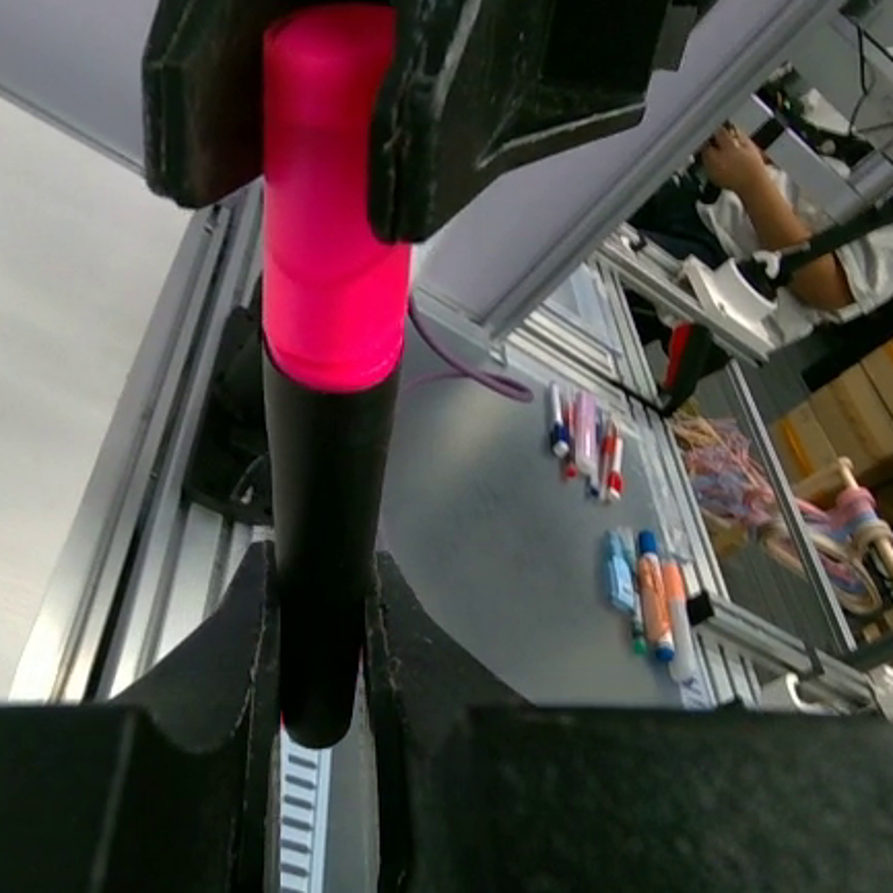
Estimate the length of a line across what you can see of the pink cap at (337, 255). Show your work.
True size ≈ 3.9 cm
Endpoints: (337, 7), (337, 390)
Apparent size = 390 - 7 = 383 px
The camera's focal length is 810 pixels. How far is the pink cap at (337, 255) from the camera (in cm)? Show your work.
Depth = focal length · true size / apparent size = 810 · 3.9 / 383 = 8.2 cm
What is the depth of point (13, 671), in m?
0.38
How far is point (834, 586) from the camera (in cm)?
204.1
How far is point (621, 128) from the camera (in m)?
0.12
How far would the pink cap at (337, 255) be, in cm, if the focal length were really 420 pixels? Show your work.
Depth = focal length · true size / apparent size = 420 · 3.9 / 383 = 4.3 cm
